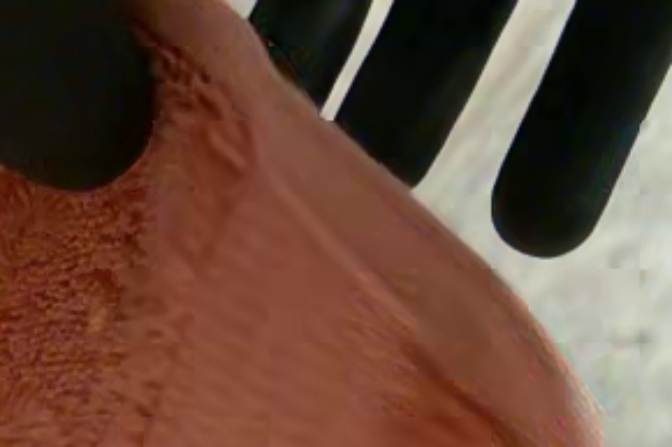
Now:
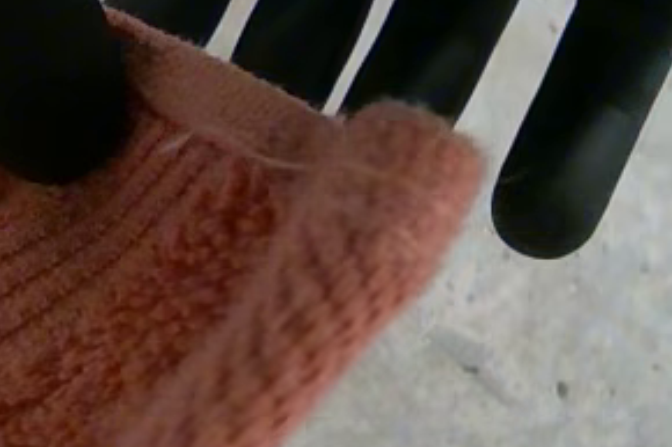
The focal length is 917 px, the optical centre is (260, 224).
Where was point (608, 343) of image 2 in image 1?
out of view
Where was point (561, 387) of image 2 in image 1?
out of view
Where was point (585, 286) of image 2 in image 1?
out of view
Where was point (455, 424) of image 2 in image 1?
out of view
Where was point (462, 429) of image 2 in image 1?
out of view
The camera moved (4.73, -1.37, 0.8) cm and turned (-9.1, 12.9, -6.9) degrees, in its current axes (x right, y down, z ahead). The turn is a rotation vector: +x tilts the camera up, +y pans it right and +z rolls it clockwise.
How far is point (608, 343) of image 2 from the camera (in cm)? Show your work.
Same point in image 1: out of view, so can't triangulate
Depth by eye ≈ 64.0 cm
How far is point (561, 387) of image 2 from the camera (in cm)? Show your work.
Same point in image 1: out of view, so can't triangulate
Depth by eye ≈ 63.4 cm
